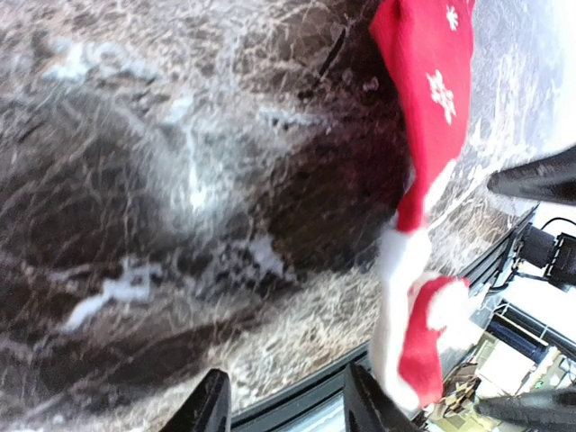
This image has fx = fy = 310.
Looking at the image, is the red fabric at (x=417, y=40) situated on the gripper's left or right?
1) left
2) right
2
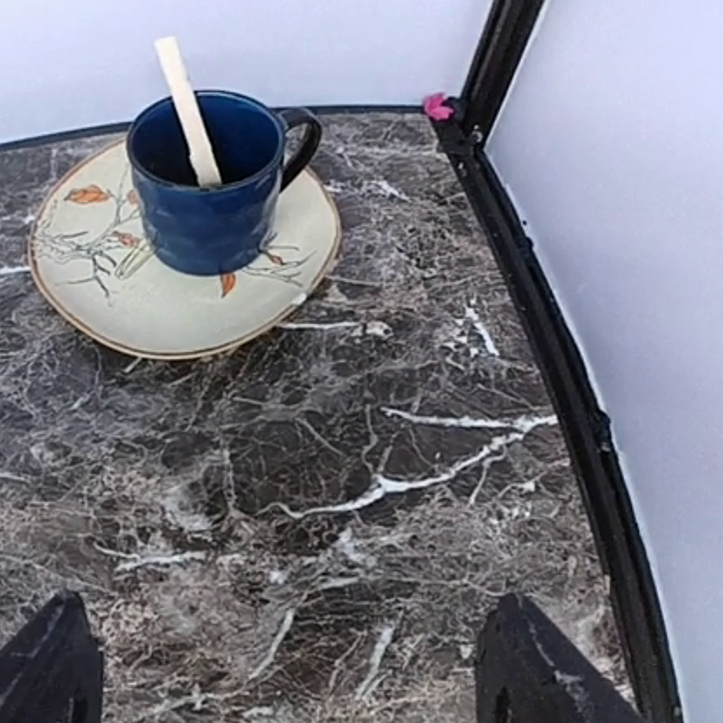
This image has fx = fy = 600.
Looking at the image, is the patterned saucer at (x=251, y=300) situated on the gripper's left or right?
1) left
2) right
1
